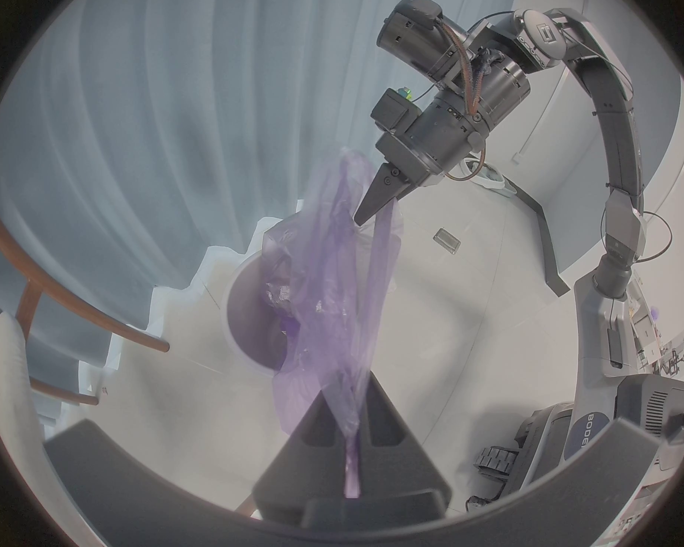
How distant is point (306, 170) from point (468, 317), in centimeters?

77.6

Is point (468, 317) less than 94 cm out from the lens?

Yep.

What is the distance between the camera and point (389, 316), in centimeters?

55.1

What is the depth value of point (519, 298), in centimeters?

67.3

Please tell me the depth of point (262, 332) as seen from the camera. In centimeters, please.

40.9

Measure how far point (206, 319) and point (519, 298) are from each other. In centimeters, please.

119.6

From the camera, how far is point (438, 355), in centimeters?

50.0

